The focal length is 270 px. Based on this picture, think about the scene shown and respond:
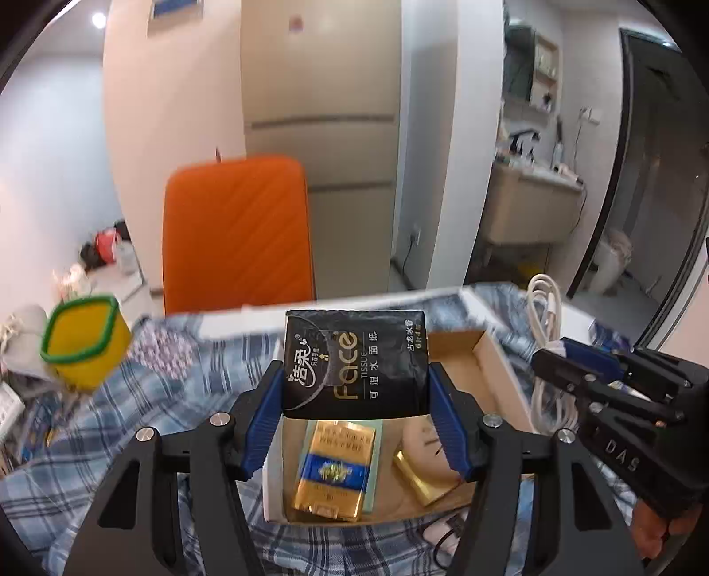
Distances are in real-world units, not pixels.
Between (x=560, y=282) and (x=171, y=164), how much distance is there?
8.611 ft

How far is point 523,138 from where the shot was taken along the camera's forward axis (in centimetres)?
126.2

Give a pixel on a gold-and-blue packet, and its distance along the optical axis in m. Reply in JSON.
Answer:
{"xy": [334, 469], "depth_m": 0.186}

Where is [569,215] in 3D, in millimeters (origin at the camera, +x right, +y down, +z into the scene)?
(1336, -500, 1237)

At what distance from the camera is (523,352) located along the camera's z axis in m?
0.278

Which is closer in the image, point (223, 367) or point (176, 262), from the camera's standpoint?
point (223, 367)

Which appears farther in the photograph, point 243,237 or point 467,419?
point 243,237

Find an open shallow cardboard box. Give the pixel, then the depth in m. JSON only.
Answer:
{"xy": [461, 354], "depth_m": 0.309}

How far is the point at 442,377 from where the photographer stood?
0.341 feet

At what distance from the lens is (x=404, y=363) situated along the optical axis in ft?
0.364

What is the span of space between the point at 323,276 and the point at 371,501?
96.7 cm

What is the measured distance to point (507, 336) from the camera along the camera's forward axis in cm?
33.4

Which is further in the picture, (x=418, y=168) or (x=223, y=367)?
(x=418, y=168)

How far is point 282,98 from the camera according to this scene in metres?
0.654

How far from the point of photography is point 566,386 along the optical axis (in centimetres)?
10.8

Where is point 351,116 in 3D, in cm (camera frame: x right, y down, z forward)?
(-0.5, -57.5, 73.6)

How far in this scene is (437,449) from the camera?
0.188 meters

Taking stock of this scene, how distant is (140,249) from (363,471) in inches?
69.95

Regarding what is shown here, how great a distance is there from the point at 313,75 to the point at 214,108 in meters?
0.681
